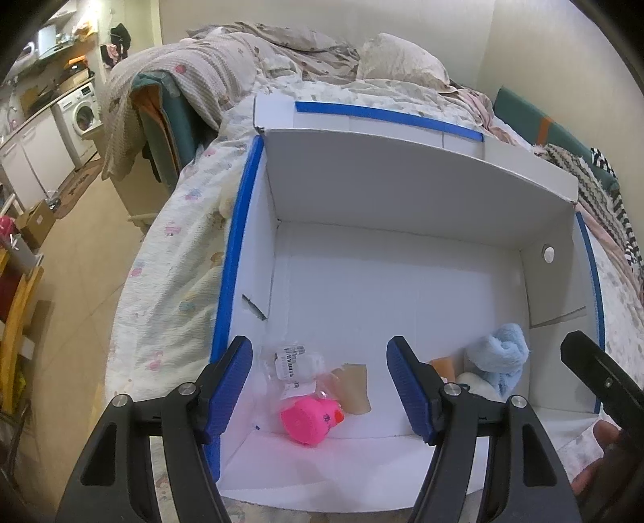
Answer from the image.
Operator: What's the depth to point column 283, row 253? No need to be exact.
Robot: 251 mm.
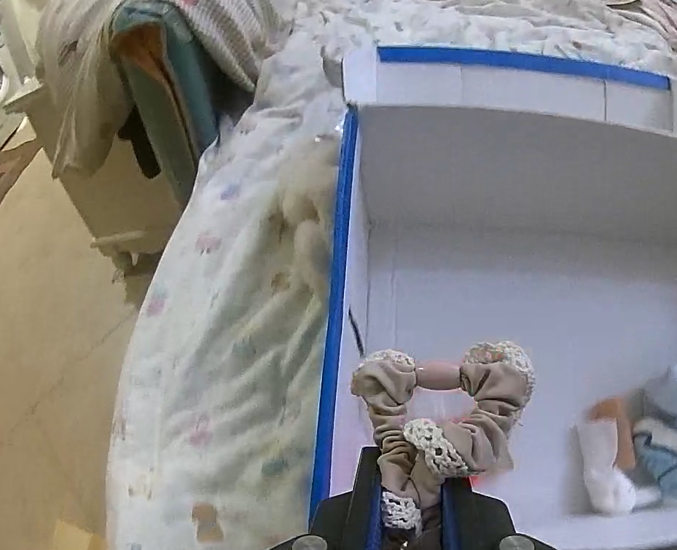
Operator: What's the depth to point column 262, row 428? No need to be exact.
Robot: 298 mm.
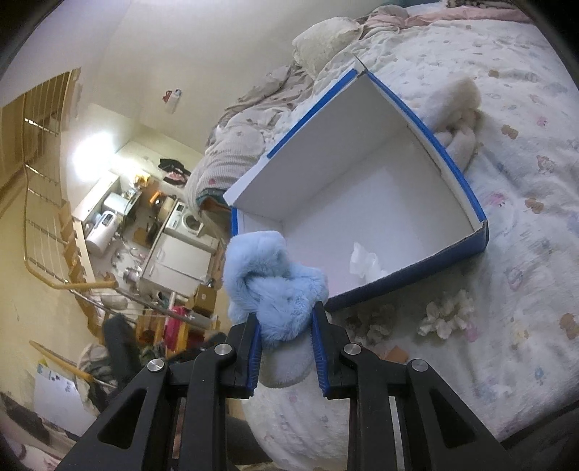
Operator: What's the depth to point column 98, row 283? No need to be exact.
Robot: 1137 mm.
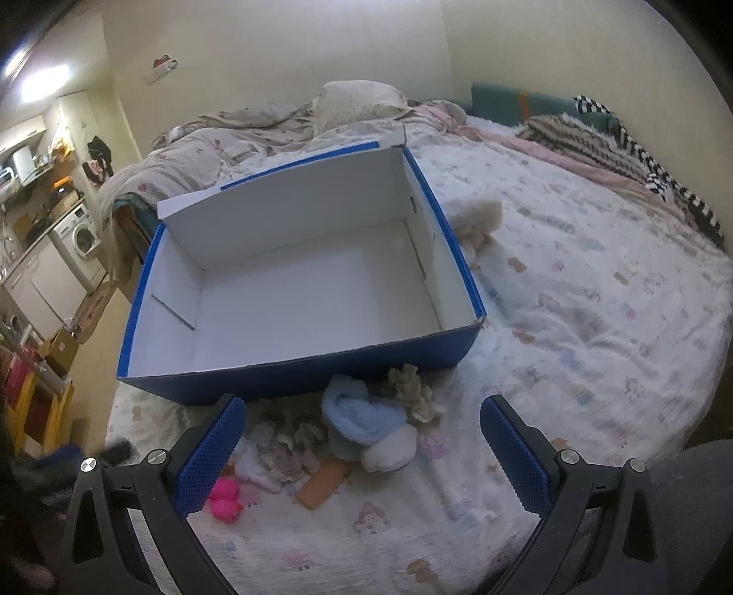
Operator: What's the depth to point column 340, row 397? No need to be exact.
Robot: 211 mm.
